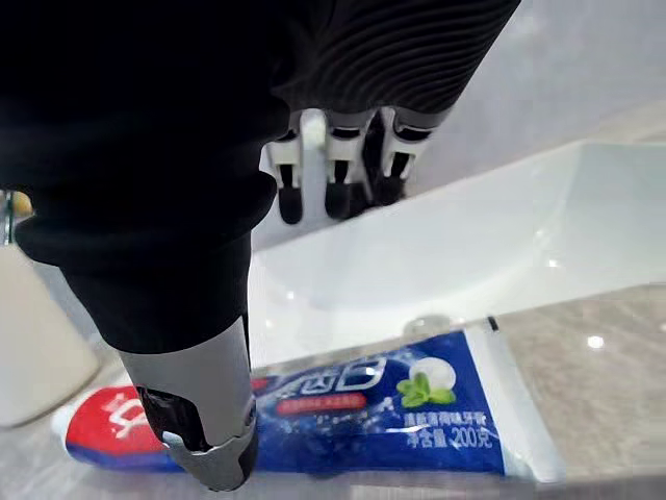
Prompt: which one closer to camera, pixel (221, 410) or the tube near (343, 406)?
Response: Pixel (221, 410)

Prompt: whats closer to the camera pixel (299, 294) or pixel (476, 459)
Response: Pixel (476, 459)

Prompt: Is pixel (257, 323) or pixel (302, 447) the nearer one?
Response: Pixel (302, 447)

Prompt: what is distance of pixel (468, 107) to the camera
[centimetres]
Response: About 45.2 cm

